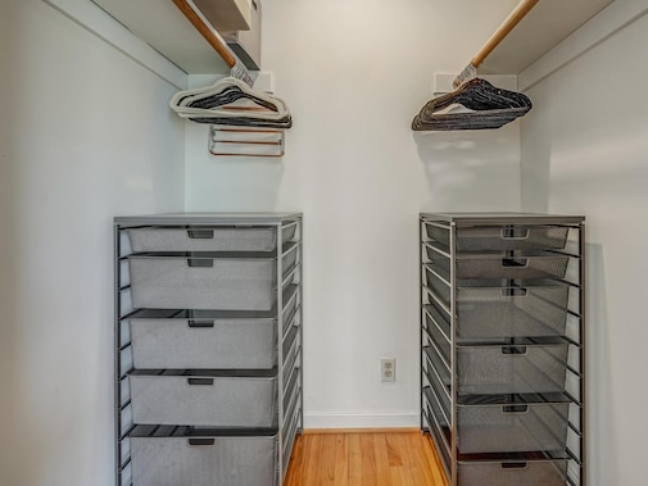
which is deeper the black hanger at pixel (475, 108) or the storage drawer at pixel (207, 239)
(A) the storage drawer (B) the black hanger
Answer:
B
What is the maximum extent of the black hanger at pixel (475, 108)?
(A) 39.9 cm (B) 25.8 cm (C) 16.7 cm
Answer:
A
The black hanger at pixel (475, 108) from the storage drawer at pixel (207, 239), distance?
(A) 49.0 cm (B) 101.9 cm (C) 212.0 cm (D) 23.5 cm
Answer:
B
